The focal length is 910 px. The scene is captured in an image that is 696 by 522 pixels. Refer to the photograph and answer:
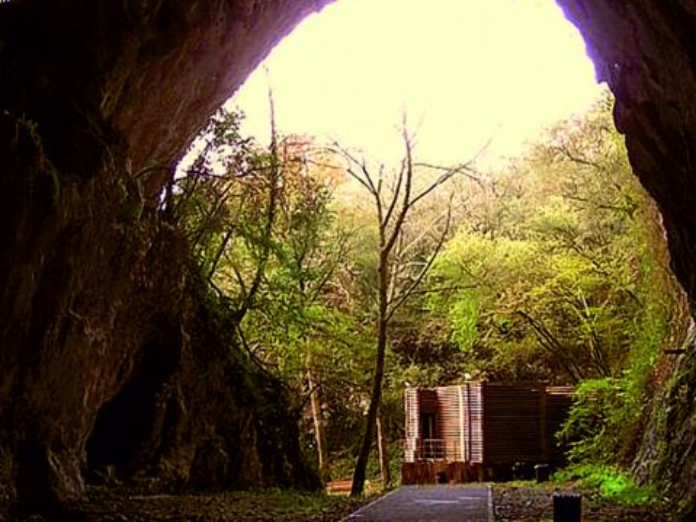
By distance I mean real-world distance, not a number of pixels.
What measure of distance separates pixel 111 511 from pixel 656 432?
980 centimetres

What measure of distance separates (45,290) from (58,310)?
0.44 metres

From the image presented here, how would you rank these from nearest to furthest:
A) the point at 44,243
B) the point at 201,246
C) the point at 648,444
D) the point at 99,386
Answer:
1. the point at 44,243
2. the point at 99,386
3. the point at 648,444
4. the point at 201,246

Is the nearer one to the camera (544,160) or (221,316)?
(221,316)

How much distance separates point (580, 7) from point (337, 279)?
21.8m

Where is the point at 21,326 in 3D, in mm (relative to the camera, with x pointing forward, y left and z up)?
(10766, 3863, -772)

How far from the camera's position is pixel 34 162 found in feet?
34.3

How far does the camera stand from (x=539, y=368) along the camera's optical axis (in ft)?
102

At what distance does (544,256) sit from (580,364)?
13.7 ft

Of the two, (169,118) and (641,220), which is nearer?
(169,118)

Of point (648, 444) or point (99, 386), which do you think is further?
point (648, 444)

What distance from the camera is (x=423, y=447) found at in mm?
27799

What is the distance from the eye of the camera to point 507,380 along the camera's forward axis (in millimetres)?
31379

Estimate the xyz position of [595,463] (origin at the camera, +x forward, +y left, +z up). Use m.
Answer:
(21.27, -5.71, -4.67)

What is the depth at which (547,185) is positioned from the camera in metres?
30.9

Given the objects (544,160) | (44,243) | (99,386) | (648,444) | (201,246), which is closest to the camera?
(44,243)

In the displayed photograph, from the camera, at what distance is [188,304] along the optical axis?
58.3ft

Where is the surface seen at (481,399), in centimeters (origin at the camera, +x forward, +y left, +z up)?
(2480, -361, -373)

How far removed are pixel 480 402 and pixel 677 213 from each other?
14.5m

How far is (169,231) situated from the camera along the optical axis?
1625 centimetres

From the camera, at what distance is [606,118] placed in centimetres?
2509

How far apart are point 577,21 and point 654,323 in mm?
9372

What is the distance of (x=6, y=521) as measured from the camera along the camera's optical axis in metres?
9.41
